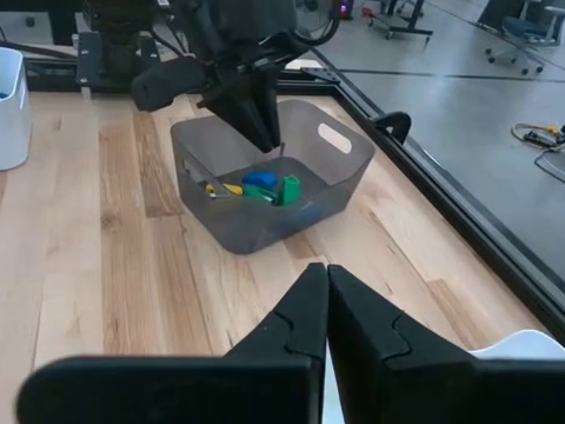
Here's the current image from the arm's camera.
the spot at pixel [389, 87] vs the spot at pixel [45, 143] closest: spot at pixel [45, 143]
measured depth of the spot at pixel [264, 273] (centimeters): 36.9
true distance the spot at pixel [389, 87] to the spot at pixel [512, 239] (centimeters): 187.8
